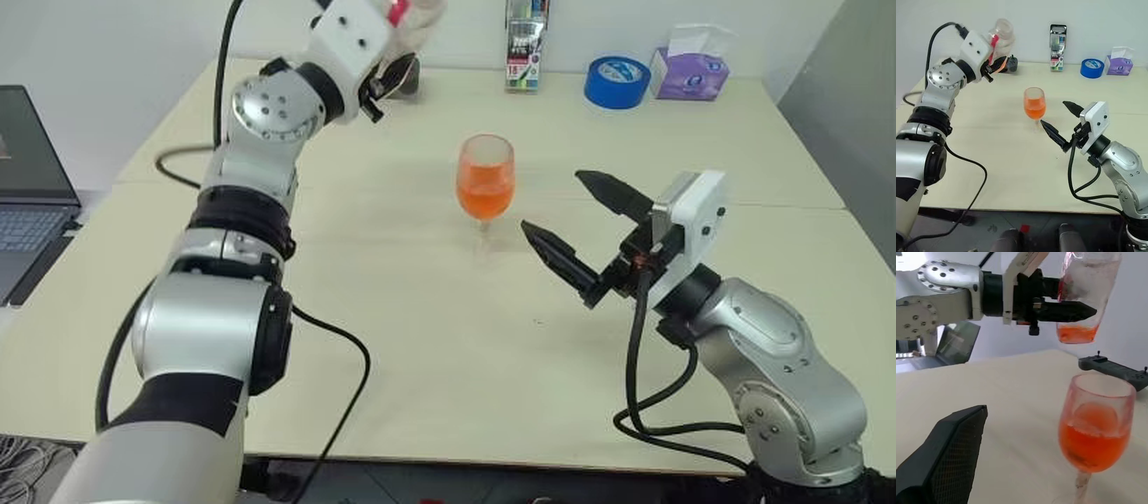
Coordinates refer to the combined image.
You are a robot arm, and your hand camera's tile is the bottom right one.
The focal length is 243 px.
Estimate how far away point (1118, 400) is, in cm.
21.0
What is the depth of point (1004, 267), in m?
0.254
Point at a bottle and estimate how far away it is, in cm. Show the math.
Position in the image: (1087, 288)
Endpoints: (1059, 287), (1109, 296)
Size in the image = sqrt((1109 - 1059)**2 + (296 - 287)**2) = 51 px
Real size ~ 6.2 cm
Distance from the camera = focal length * real size / size in the image = 243 * 6.2 / 51 = 29.5 cm
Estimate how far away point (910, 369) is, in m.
0.950
